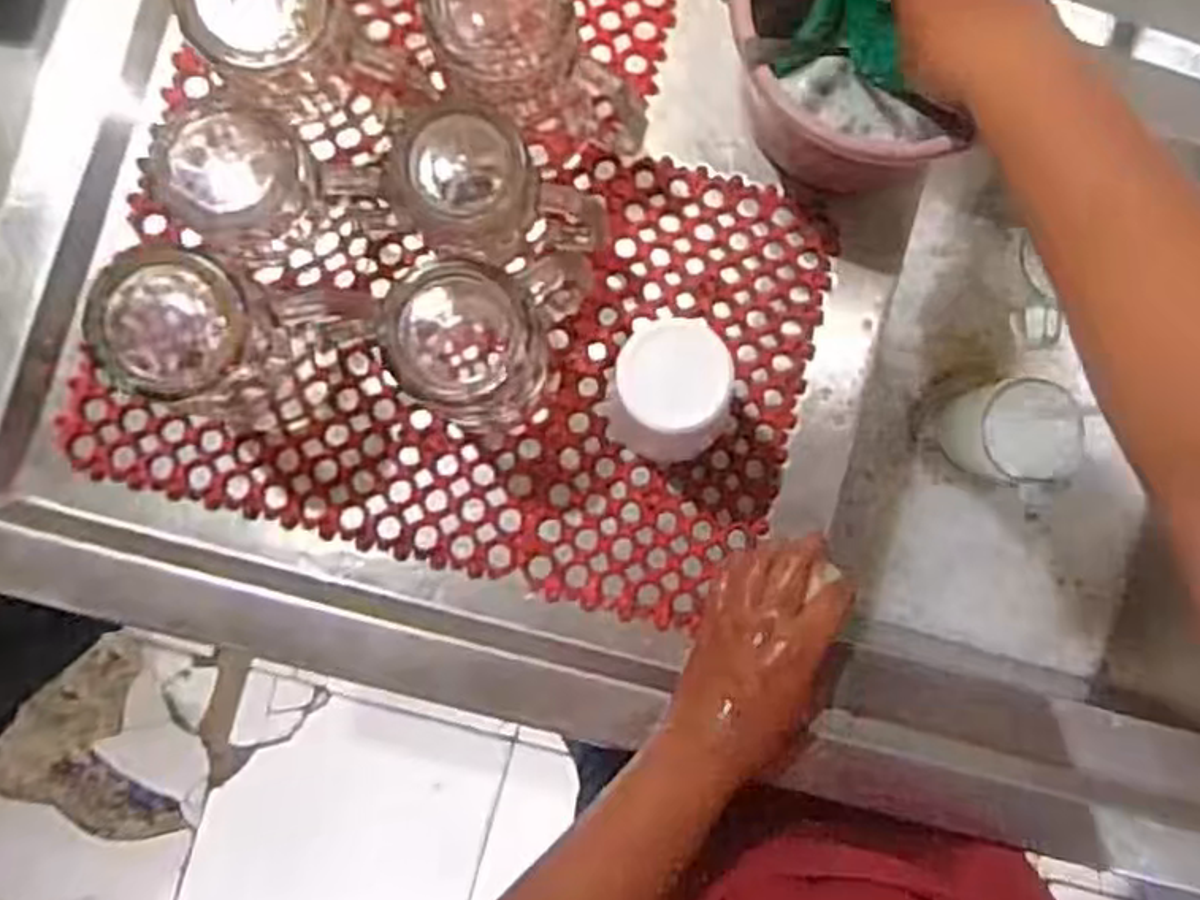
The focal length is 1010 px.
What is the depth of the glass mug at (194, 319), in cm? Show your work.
Edges: (84, 344), (308, 345)
Actual span ≈ 12.5 cm
Span in pixels = √((308 - 84)² + (345 - 344)²) = 224 px
Distance = focal length × actual span / span in pixels = 1010 × 12.5 / 224 = 56.4 cm
